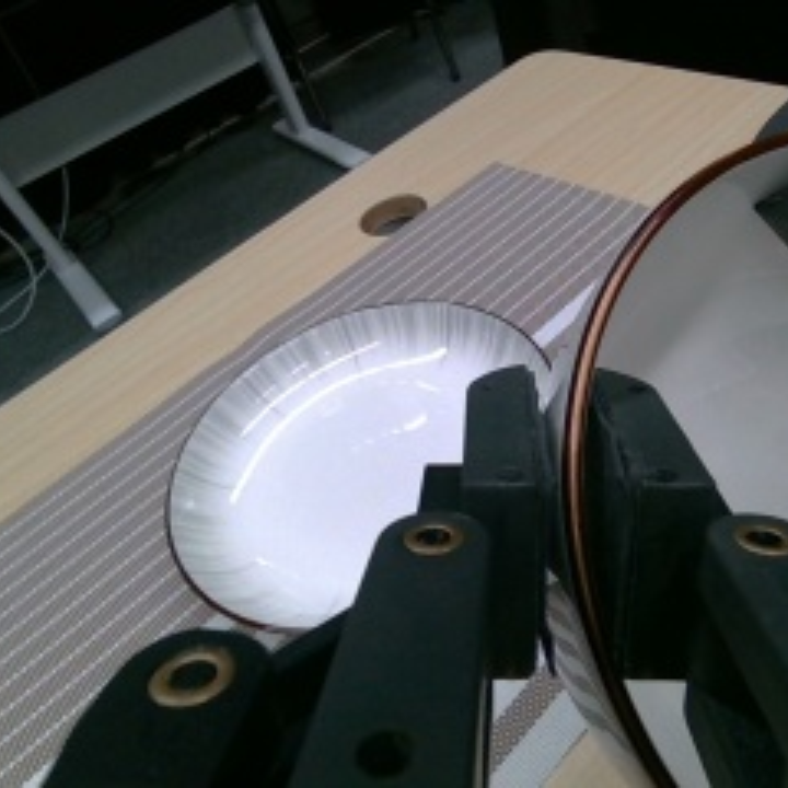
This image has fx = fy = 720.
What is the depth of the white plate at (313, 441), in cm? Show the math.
Actual span: about 17.9 cm
Edges: (200, 592), (460, 305)
Apparent span = sqrt((460 - 200)^2 + (592 - 305)^2) = 387 px
Depth = focal length * actual span / apparent span = 720 * 17.9 / 387 = 33.3 cm
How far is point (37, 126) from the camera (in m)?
1.654
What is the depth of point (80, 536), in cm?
35.7
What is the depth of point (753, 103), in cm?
49.8
